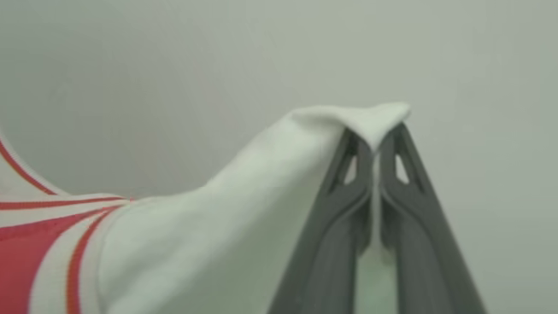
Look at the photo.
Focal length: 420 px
How much further away from here is the spot at pixel column 48, row 160 than the spot at pixel column 537, row 270?

roughly 19.4 centimetres

From where the camera stands, is the spot at pixel column 466, row 56 or the spot at pixel column 295, row 78 closer?

the spot at pixel column 466, row 56

From this vantage point, how far off is the spot at pixel column 179, row 113?

roughly 45.9 centimetres

Along the viewing direction, how far away is the spot at pixel column 102, row 177?

roughly 51.9 centimetres

Is the gap between the camera and the spot at pixel column 375, row 74 smaller than 78 centimetres?

yes

